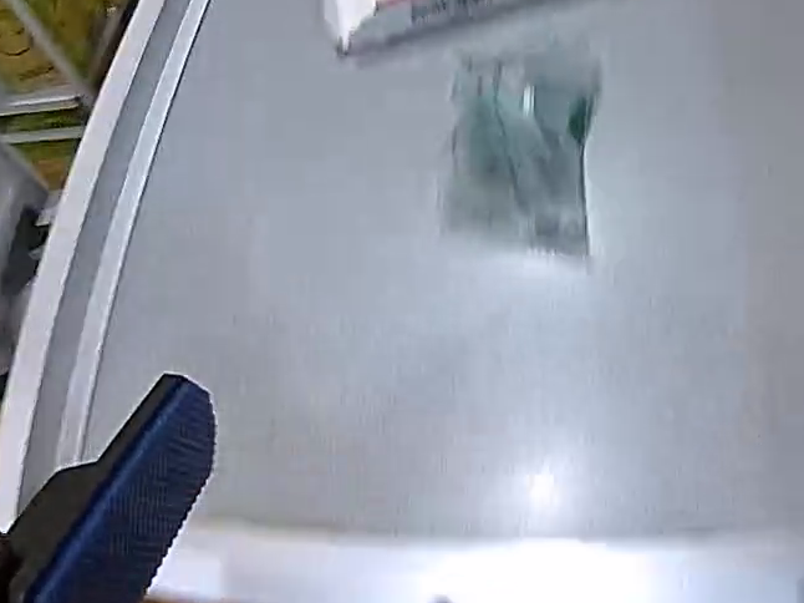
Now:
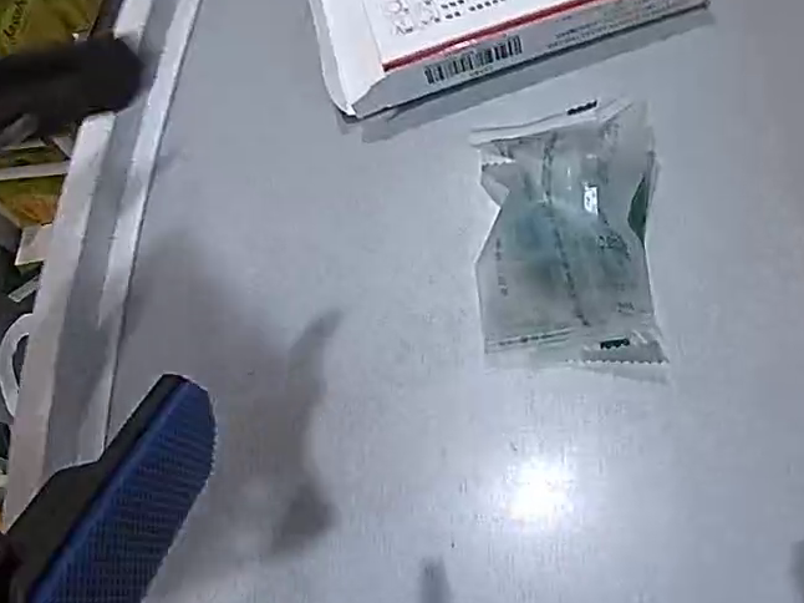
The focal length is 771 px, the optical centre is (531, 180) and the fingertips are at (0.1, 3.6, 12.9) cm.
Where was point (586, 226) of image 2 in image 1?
[526, 122]
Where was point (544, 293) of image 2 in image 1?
[491, 184]
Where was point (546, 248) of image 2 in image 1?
[493, 143]
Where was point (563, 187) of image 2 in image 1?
[509, 95]
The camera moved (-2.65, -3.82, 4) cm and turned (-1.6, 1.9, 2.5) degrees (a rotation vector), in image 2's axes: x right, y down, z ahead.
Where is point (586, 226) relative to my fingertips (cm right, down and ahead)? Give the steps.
Same point in image 1: (526, 122)
Lens distortion: small
With the camera's turn undone = (526, 122) rotated by (1.6, -1.9, -2.5) degrees = (497, 101)
Shift in y = 101 - 226 = -125 px
Pixels from centre = 101 - 180 = -79 px
Depth = (focal length · move down - pixels from centre · move ahead) / shift = (771 · (-3.82) - (-79) · 4) / (-125) = (-2945.22 - (-316)) / (-125) = -2629.22 / (-125) = 21.0 cm
Right of the camera = (x - centre x) · depth / focal length = (586 - 531) · 21.0 / 771 = 1.5 cm
Down from the camera = (y - centre y) · depth / focal length = (226 - 180) · 21.0 / 771 = 1.3 cm
Offset = (right, down, depth) - fingertips = (1.5, 1.3, 21.0) - (0.1, 3.6, 12.9) = (1.4, -2.3, 8.1) cm
Would the fingertips close on that exact spot? no
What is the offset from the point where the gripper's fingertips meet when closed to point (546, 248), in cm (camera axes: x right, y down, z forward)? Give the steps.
Same point in image 1: (493, 143)
Lens distortion: small
With the camera's turn undone = (493, 143) rotated by (1.6, -1.9, -2.5) degrees = (465, 124)
Shift in y = 124 - 248 = -124 px
Pixels from centre = 124 - 180 = -56 px
Depth = (focal length · move down - pixels from centre · move ahead) / shift = (771 · (-3.82) - (-56) · 4) / (-124) = (-2945.22 - (-224)) / (-124) = -2721.22 / (-124) = 21.9 cm
Right of the camera = (x - centre x) · depth / focal length = (546 - 531) · 21.9 / 771 = 0.4 cm
Down from the camera = (y - centre y) · depth / focal length = (248 - 180) · 21.9 / 771 = 1.9 cm
Offset = (right, down, depth) - fingertips = (0.4, 1.9, 21.9) - (0.1, 3.6, 12.9) = (0.3, -1.7, 9.0) cm
Would the fingertips close on that exact spot? no
